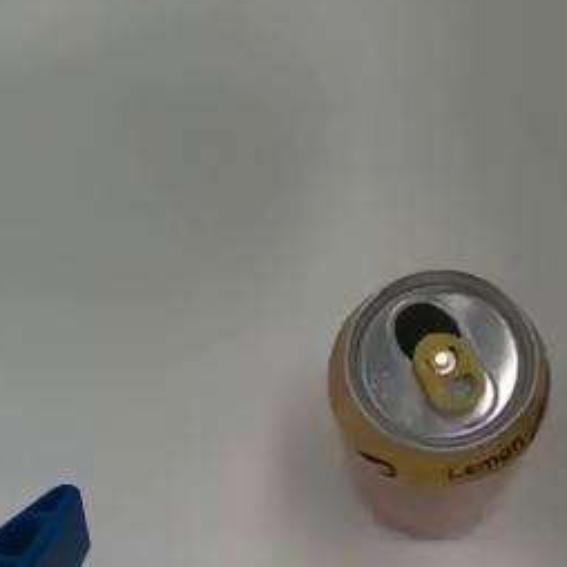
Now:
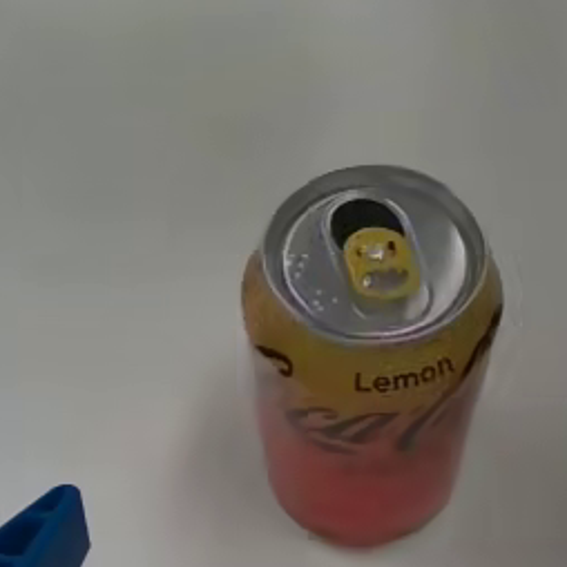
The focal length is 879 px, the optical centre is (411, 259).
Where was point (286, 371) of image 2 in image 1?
[391, 474]
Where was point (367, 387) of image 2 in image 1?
[458, 475]
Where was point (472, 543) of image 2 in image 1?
[536, 511]
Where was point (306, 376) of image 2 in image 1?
[408, 475]
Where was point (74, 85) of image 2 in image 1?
[71, 139]
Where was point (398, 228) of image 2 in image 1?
[454, 331]
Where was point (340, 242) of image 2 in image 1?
[410, 354]
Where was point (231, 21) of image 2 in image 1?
[199, 34]
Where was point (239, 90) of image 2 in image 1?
[229, 110]
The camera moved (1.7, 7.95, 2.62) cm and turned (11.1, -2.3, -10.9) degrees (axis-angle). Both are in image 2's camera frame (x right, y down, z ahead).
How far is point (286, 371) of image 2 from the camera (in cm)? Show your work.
Match in image 1: (391, 474)
Lens distortion: small
Corrected for the turn = (391, 474) rotated by (-11.1, 2.3, 10.9) degrees = (366, 660)
Parallax in y = 660 - 371 = 289 px
Pixels from centre = 660 - 259 = 401 px
Depth = (focal length * move down - pixels from centre * move ahead) / parallax = (879 * 7.95 - 401 * 2.62) / 289 = (6988.05 - 1050.62) / 289 = 5937.43 / 289 = 20.5 cm
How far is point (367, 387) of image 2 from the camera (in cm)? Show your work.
Match in image 1: (458, 475)
Lens distortion: small
Corrected for the turn = (458, 475) rotated by (-11.1, 2.3, 10.9) degrees = (436, 676)
Parallax in y = 676 - 387 = 289 px
Pixels from centre = 676 - 259 = 417 px
Depth = (focal length * move down - pixels from centre * move ahead) / parallax = (879 * 7.95 - 417 * 2.62) / 289 = (6988.05 - 1092.54) / 289 = 5895.51 / 289 = 20.4 cm
